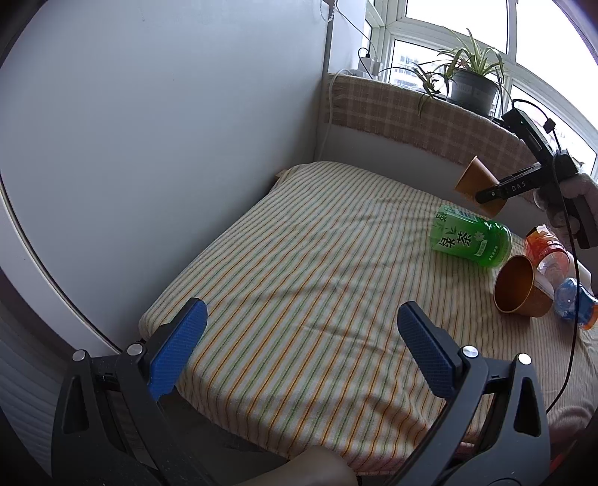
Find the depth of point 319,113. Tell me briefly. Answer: Measured from the camera, point 319,113 is 51.6 centimetres away.
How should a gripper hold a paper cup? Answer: Grip it gently around the sides so that it doesn't get crushed.
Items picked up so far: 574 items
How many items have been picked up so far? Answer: 574 items.
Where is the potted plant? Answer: On the ledge by the window.
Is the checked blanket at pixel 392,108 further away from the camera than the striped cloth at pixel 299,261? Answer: yes
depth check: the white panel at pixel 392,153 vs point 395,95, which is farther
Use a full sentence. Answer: In terms of distance to the camera, between the white panel at pixel 392,153 and point 395,95 the larger belongs to the white panel at pixel 392,153.
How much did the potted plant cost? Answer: I can't tell the plant's price from the photo.
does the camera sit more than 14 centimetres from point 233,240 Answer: yes
